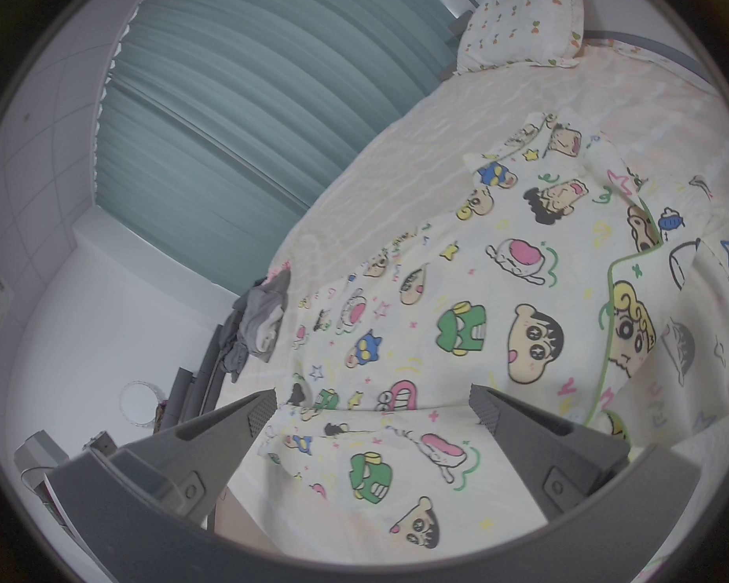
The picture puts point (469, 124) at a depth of 30.7 cm.
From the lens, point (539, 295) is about 11.8 cm away.
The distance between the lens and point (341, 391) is 22.8 cm.
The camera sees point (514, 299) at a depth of 13.1 cm.
